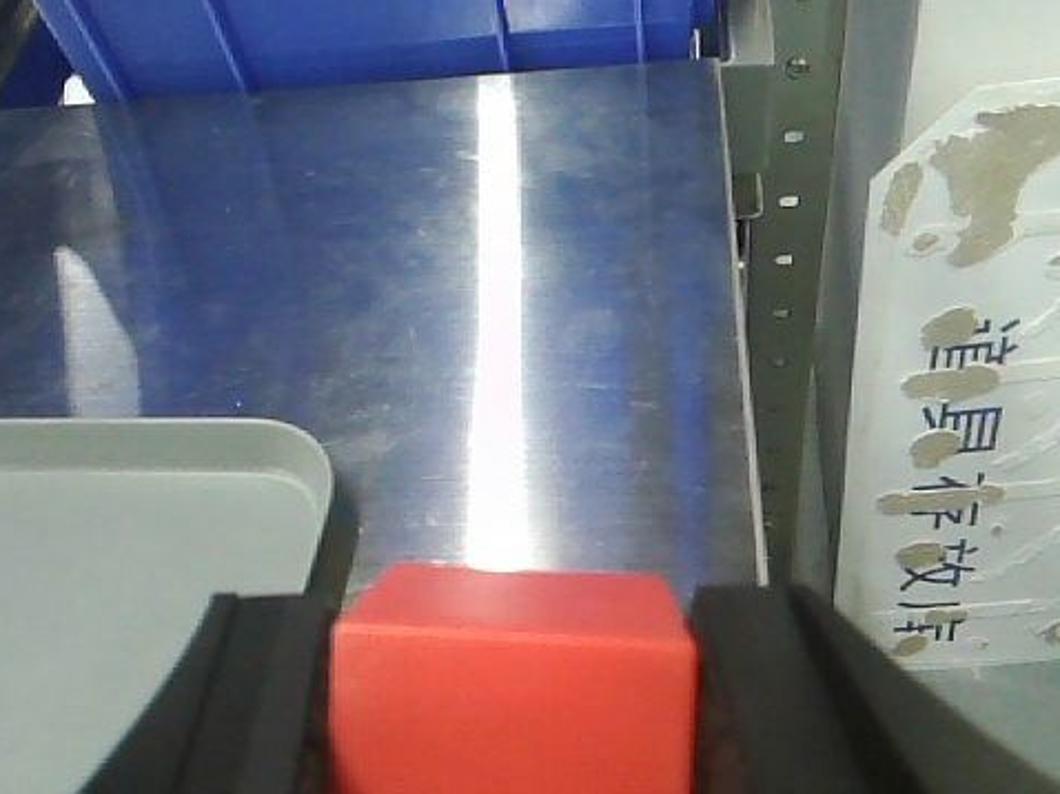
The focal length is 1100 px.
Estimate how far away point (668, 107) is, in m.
0.48
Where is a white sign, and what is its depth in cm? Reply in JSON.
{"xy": [1043, 362], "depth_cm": 86.1}
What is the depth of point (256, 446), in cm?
35.2
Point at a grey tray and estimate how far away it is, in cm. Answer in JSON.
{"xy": [21, 579], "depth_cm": 34.2}
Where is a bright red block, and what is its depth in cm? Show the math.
Position in the image: (513, 737)
Opposite edges: (330, 748), (689, 756)
Span in the image = sqrt((689 - 330)^2 + (756 - 748)^2) = 359 px
True span: about 3.1 cm
Distance = focal length * true span / span in the image = 1100 * 3.1 / 359 = 9.5 cm
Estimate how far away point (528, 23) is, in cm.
49.9
